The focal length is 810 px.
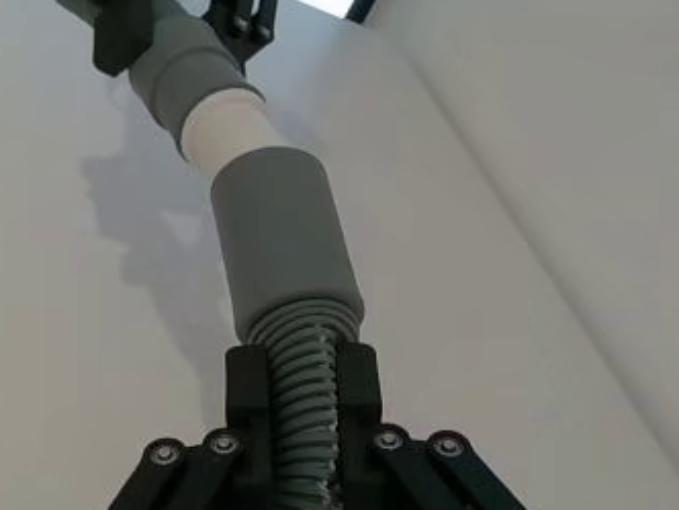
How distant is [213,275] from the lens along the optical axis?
1.331 ft

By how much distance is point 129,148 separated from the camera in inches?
17.96

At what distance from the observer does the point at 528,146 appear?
2.513 feet

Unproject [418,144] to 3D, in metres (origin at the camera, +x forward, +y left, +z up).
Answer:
(0.750, -0.071, 0.101)

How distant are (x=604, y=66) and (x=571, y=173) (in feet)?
0.30

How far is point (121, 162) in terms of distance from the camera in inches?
17.41

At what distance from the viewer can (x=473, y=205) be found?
698 mm

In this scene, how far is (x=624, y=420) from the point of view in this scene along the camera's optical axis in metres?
0.54

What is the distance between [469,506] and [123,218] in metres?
0.30

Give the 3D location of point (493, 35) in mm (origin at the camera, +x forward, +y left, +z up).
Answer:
(848, -157, 225)

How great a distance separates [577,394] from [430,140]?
0.31 meters

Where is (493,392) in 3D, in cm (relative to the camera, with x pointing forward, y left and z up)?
(50.1, -9.4, -8.4)

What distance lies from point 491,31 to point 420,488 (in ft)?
2.53

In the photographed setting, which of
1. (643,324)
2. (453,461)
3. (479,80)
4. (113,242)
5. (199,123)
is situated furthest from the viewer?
(479,80)

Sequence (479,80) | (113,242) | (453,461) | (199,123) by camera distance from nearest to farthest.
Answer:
(453,461) → (199,123) → (113,242) → (479,80)

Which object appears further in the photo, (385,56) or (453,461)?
(385,56)

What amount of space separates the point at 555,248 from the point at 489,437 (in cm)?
28.4

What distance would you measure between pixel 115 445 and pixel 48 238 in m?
0.12

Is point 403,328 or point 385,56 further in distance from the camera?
point 385,56

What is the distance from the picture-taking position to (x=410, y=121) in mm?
785

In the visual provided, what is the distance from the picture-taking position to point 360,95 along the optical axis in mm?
782

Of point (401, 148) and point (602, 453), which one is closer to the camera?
point (602, 453)

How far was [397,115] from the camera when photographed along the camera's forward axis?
30.64 inches
